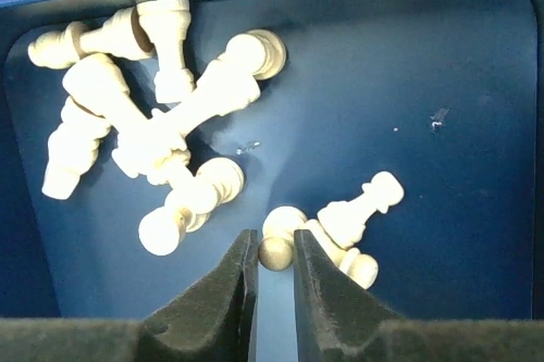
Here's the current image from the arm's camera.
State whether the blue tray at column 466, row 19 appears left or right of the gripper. right
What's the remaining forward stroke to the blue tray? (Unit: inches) 1.8
